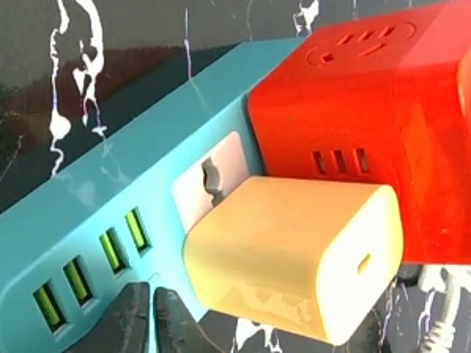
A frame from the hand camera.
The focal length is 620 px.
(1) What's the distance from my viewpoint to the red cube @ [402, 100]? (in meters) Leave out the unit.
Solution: 0.151
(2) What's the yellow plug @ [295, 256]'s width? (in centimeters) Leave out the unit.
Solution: 5.7
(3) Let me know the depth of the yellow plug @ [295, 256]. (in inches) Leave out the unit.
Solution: 5.7
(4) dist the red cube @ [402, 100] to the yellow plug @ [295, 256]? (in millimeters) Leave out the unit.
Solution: 48
